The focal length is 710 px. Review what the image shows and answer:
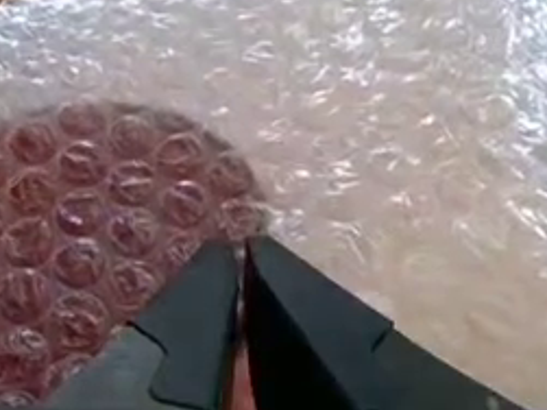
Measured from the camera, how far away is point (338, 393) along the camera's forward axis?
6.4 centimetres

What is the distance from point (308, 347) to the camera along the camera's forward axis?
0.073 meters

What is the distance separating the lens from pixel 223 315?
80mm

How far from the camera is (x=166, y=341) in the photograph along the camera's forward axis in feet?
0.238

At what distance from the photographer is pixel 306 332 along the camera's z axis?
0.249 feet

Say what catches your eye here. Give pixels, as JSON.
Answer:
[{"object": "mug", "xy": [64, 245]}, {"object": "sheet", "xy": [290, 221]}]
